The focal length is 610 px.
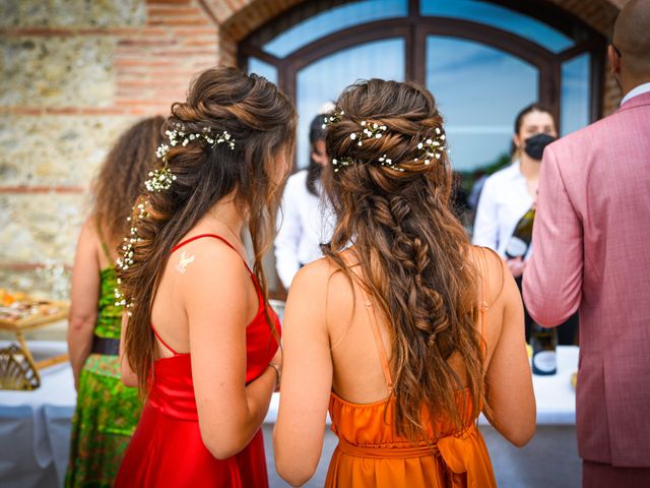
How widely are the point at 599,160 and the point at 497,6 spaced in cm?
480

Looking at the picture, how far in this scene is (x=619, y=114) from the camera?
1.61 m

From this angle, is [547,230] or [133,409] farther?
[133,409]

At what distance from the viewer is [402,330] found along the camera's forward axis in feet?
4.16

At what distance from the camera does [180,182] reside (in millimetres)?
1550

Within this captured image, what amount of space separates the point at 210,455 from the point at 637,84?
1470 mm

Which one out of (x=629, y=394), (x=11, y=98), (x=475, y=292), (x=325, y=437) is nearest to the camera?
(x=475, y=292)

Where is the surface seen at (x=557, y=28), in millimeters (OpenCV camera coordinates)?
(2197, -2034, 5773)

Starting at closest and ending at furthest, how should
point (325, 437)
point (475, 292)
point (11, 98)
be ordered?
point (475, 292) → point (325, 437) → point (11, 98)

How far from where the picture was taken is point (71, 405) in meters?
2.37

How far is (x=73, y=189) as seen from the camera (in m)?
5.38

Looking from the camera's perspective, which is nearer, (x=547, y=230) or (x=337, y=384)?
(x=337, y=384)

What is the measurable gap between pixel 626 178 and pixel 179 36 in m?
4.39

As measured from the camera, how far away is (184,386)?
5.11 feet

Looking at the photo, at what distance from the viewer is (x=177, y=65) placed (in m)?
5.13

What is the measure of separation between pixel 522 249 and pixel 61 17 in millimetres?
4392

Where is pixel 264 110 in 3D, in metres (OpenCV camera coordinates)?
(-0.15, -0.33, 1.53)

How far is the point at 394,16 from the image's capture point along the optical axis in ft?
19.2

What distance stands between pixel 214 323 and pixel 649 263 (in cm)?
108

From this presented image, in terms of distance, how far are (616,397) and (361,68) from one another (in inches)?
195

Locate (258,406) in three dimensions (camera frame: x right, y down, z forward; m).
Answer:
(-0.17, 0.41, 1.53)

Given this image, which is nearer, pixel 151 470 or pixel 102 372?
pixel 151 470

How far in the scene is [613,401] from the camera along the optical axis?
157 cm
